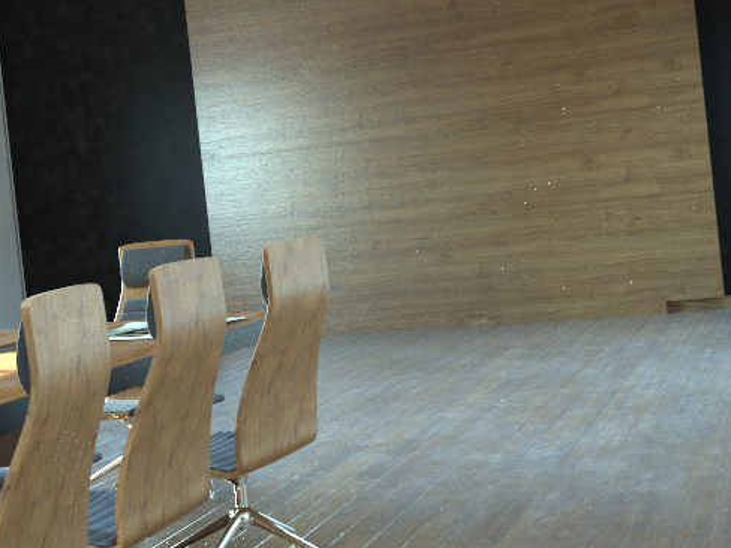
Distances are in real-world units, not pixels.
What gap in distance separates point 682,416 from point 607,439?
0.56 metres

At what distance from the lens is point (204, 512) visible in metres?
5.52

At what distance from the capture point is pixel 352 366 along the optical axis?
9618mm

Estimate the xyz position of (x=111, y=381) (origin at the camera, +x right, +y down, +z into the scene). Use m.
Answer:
(-0.78, 0.33, 4.08)

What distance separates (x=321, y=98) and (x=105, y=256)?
2679 mm

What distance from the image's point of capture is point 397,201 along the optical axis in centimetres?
1150

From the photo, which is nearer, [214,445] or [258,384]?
[258,384]

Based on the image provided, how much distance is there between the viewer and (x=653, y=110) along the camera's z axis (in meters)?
10.8

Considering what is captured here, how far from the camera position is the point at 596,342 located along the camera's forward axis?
9.58 m

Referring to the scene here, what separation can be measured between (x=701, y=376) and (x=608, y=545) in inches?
133

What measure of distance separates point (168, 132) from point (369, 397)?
4972 millimetres

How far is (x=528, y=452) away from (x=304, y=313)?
198 centimetres

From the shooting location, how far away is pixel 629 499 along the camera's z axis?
5079mm

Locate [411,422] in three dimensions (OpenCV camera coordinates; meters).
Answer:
(0.24, 0.79, 7.12)

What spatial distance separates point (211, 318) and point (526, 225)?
7672 millimetres

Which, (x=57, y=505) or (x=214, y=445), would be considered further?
(x=214, y=445)

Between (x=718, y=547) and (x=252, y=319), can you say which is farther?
(x=252, y=319)

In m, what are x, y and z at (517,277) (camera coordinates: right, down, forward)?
(1.27, 0.03, 11.24)

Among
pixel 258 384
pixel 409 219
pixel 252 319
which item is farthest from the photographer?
pixel 409 219

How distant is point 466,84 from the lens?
11.2 m

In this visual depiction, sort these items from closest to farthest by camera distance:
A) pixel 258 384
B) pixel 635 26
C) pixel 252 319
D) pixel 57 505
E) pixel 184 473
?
pixel 57 505 → pixel 184 473 → pixel 258 384 → pixel 252 319 → pixel 635 26

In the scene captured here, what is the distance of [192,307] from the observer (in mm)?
3614

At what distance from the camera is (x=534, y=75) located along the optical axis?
36.2ft
